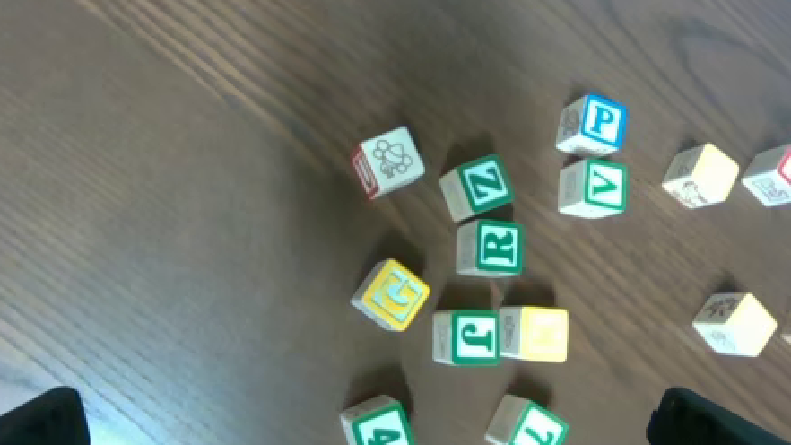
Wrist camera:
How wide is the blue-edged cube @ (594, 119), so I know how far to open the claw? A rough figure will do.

4 centimetres

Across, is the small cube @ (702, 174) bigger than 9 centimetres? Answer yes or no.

no

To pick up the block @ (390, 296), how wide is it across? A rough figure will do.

3 centimetres

